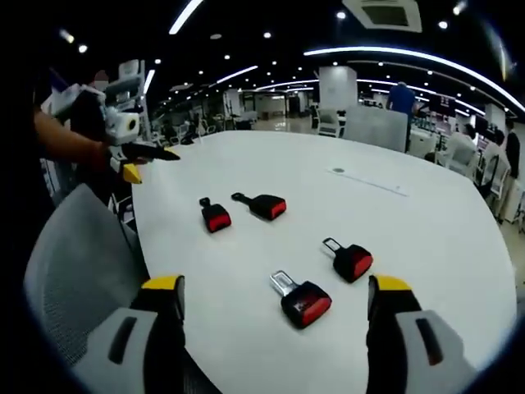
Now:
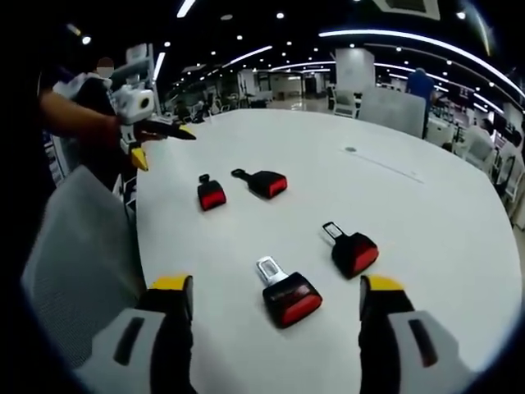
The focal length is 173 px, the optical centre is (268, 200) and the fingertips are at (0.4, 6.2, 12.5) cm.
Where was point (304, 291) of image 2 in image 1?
[317, 296]
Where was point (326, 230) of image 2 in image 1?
[326, 245]
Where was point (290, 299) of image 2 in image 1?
[305, 303]
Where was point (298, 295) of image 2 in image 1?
[312, 299]
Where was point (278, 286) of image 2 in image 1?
[293, 293]
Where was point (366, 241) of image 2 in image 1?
[361, 251]
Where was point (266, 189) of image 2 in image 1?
[268, 211]
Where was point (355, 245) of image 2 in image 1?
[353, 255]
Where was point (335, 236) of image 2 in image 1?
[334, 249]
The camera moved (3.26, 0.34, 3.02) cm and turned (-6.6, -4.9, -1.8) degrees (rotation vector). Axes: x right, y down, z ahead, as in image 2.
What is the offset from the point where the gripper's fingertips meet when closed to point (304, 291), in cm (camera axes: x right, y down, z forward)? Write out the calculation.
In image 1: (317, 296)
Lens distortion: too large to triangulate
Depth ≈ 14.8 cm
Right of the camera ≈ 3.5 cm
Down from the camera ≈ 8.8 cm
Offset = (right, down, depth) - fingertips = (3.5, 8.8, 14.8) - (0.4, 6.2, 12.5) = (3.1, 2.6, 2.3) cm
Is that point where the fingertips would close? no
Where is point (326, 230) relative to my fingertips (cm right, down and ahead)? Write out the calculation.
In image 1: (326, 245)
Lens distortion: too large to triangulate
Depth ≈ 22.7 cm
Right of the camera ≈ 7.9 cm
Down from the camera ≈ 4.1 cm
Offset = (right, down, depth) - fingertips = (7.9, 4.1, 22.7) - (0.4, 6.2, 12.5) = (7.5, -2.1, 10.2) cm
Is that point where the fingertips would close? no
